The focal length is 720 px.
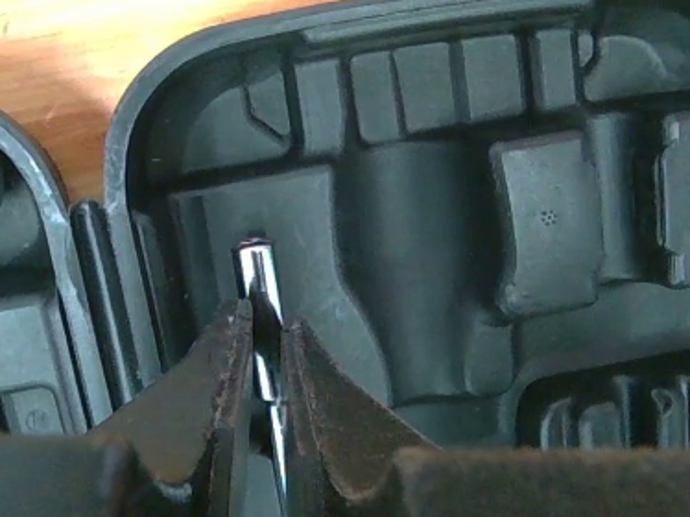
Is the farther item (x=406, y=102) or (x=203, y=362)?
(x=406, y=102)

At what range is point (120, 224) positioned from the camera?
0.429 feet

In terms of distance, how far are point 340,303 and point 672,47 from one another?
0.307ft

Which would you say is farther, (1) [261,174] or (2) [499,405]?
(2) [499,405]

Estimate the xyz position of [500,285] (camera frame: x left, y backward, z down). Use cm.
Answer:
(-3.3, -15.9, 0.6)

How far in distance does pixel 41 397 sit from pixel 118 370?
0.076ft

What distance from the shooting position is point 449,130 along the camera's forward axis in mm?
162

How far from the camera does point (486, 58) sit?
16.0 cm

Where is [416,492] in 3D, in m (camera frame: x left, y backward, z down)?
(-0.003, -0.034, 0.011)

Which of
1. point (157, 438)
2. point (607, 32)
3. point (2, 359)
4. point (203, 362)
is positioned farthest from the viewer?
point (607, 32)

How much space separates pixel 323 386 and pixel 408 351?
0.07 metres

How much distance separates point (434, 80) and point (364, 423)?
9.5 cm

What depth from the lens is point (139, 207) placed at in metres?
0.14

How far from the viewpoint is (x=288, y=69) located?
0.15 metres

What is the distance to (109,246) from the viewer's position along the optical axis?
13.4 centimetres

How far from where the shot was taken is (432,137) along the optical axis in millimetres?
161

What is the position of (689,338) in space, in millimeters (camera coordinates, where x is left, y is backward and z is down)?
(-82, -182, 19)

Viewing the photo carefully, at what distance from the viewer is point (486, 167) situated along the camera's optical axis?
15.6 centimetres

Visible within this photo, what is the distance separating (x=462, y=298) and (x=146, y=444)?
10.0 cm

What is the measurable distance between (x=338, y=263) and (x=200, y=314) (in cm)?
3.2

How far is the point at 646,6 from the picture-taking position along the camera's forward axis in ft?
0.51

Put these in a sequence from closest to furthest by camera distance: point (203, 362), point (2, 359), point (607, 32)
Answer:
point (203, 362) → point (2, 359) → point (607, 32)

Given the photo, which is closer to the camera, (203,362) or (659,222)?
(203,362)
